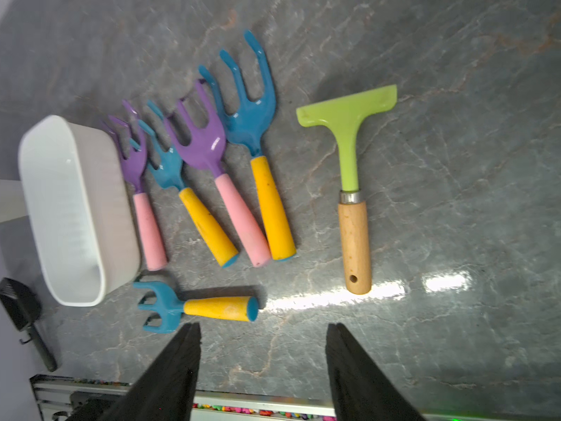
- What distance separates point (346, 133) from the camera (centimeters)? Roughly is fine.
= 19
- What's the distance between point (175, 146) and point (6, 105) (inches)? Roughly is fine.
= 20
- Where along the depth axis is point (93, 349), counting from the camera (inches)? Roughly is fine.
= 17
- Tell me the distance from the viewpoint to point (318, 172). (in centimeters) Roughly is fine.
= 24
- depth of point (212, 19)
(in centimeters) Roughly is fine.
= 26
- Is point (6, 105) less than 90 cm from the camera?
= Yep
